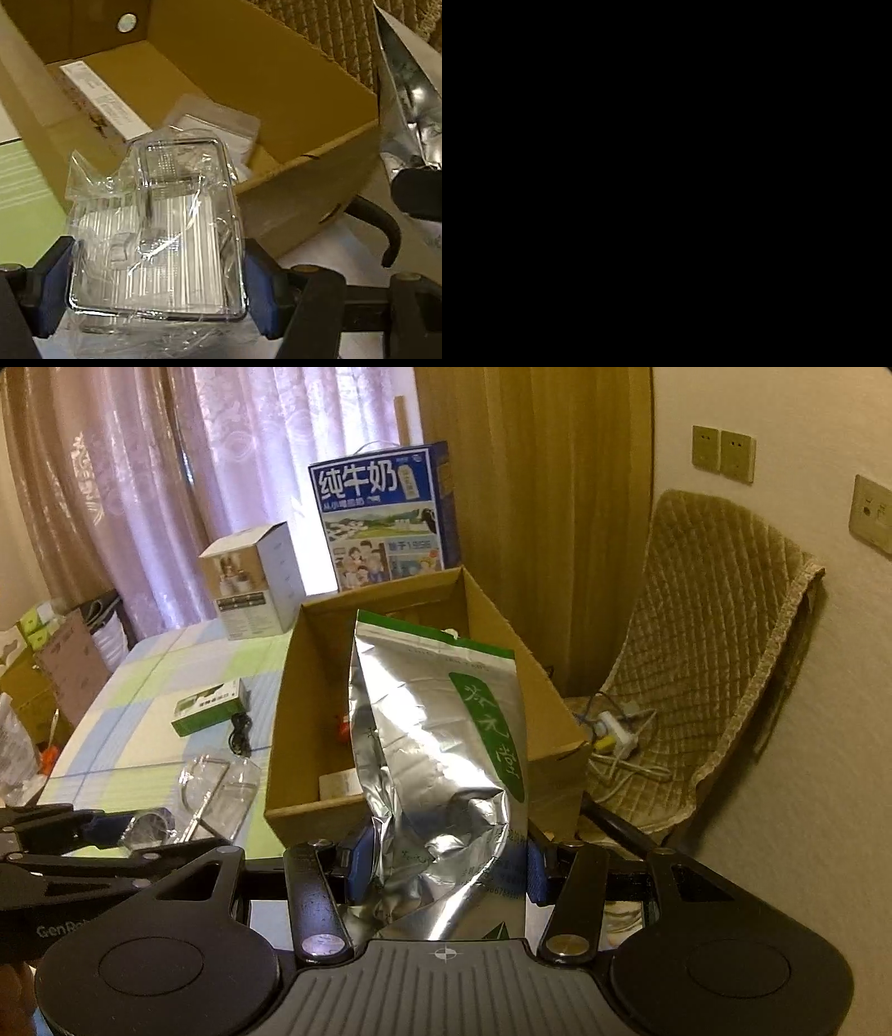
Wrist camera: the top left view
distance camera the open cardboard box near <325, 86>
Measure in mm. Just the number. 377
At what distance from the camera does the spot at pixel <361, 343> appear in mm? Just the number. 337
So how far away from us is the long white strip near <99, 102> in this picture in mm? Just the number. 405
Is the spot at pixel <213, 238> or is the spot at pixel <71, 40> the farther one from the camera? spot at pixel <71, 40>
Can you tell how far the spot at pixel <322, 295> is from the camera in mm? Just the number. 93
